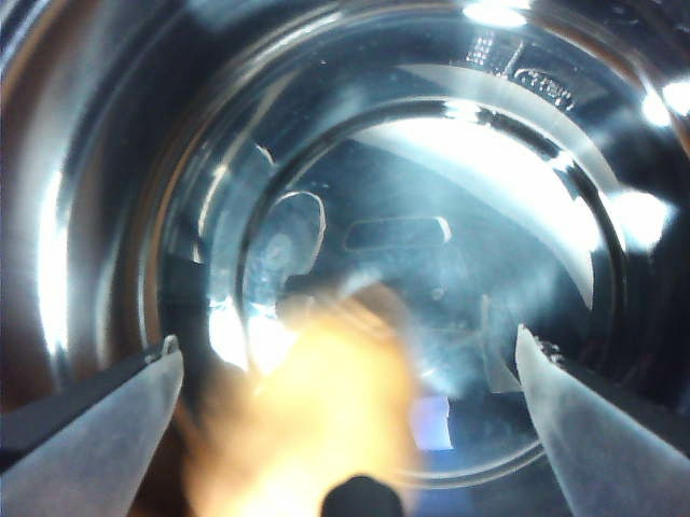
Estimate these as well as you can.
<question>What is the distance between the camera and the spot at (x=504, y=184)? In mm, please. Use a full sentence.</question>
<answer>The z-distance from the camera to the spot at (x=504, y=184) is 190 mm.</answer>
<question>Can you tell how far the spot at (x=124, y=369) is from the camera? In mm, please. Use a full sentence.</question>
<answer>Looking through the camera, the spot at (x=124, y=369) is about 101 mm away.</answer>
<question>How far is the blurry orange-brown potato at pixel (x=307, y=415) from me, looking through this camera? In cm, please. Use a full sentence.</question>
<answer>Measured from the camera, the blurry orange-brown potato at pixel (x=307, y=415) is 16.3 cm away.</answer>
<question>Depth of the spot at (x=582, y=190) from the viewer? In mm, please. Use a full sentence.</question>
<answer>Looking through the camera, the spot at (x=582, y=190) is about 186 mm away.</answer>
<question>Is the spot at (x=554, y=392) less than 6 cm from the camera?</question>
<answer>No.</answer>
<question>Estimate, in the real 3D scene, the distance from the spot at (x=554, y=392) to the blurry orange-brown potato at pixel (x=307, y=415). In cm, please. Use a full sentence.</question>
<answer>The distance separating the spot at (x=554, y=392) and the blurry orange-brown potato at pixel (x=307, y=415) is roughly 8.6 cm.</answer>
